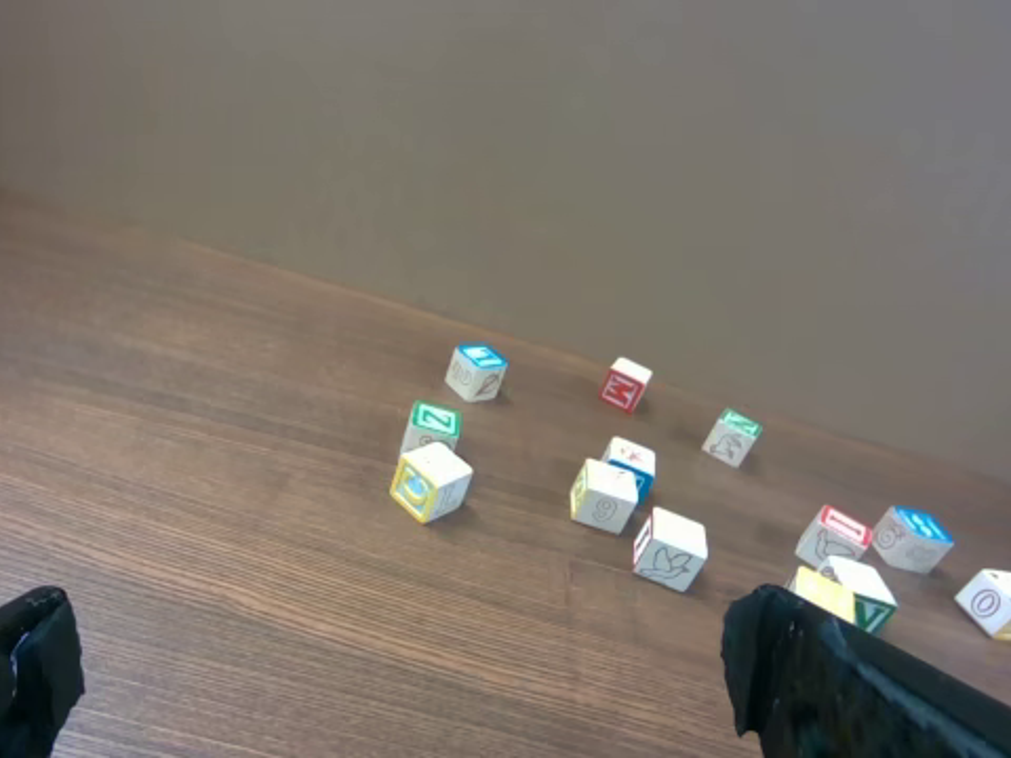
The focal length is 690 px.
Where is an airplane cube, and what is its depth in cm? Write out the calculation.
Pixel: (672, 537)
Endpoints: (639, 537), (703, 563)
Span in the image = √((703 − 639)² + (563 − 537)²) = 69 px
True span ≈ 3.6 cm
Distance from the camera = focal length × true span / span in the image = 690 × 3.6 / 69 = 36.0 cm
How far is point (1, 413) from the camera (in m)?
0.37
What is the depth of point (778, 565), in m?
0.43
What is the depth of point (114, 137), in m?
0.60
